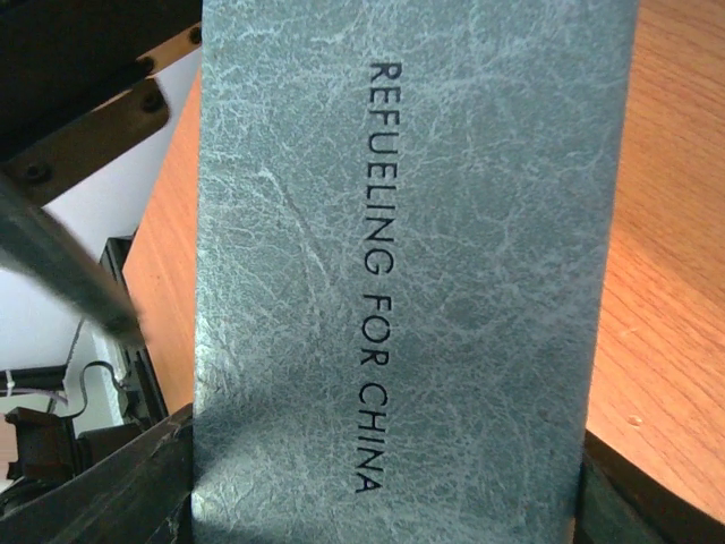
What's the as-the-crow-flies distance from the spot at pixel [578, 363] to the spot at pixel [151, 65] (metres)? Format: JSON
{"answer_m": 0.146}
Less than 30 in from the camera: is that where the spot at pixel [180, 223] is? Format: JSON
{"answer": true}
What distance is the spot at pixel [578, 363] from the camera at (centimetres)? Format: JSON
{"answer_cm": 6.3}
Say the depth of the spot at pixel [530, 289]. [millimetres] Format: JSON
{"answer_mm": 63}
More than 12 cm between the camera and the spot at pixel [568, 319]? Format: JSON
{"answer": false}
